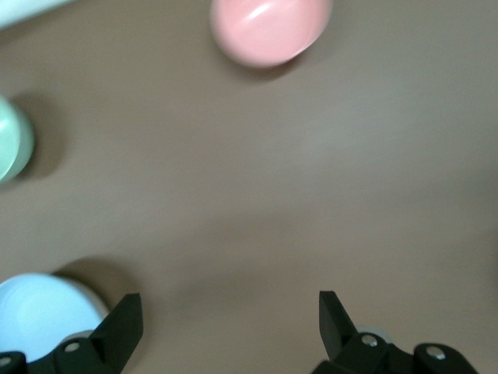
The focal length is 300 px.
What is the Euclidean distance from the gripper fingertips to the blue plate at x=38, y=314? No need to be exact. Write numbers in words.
forty-one centimetres

